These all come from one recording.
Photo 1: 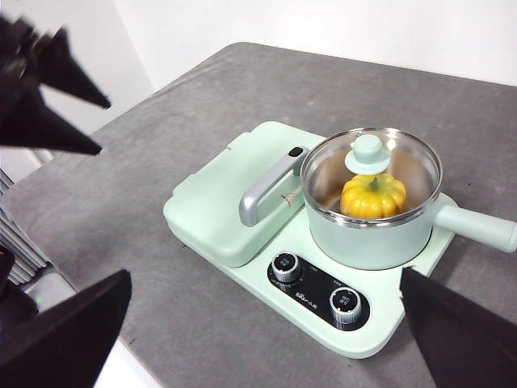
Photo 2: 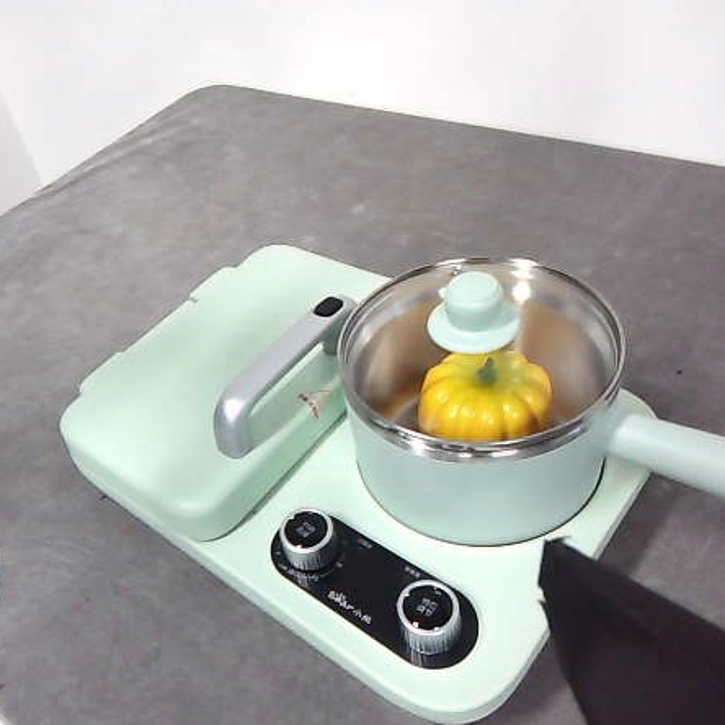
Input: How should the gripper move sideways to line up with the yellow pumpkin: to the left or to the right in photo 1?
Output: right
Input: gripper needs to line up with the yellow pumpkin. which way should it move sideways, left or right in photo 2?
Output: right
